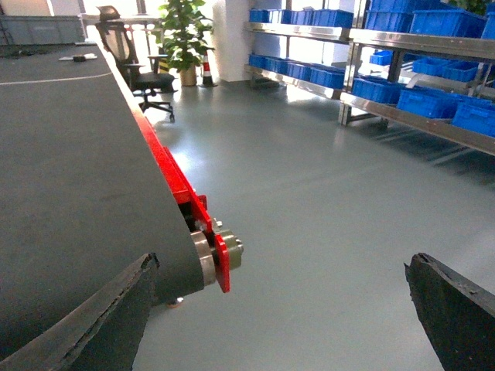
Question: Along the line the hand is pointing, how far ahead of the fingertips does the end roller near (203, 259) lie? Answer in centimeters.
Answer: About 26.2 cm.

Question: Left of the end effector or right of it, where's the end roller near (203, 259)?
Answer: Left.

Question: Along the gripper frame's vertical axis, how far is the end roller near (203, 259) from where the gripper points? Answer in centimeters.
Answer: 24.0 cm down.

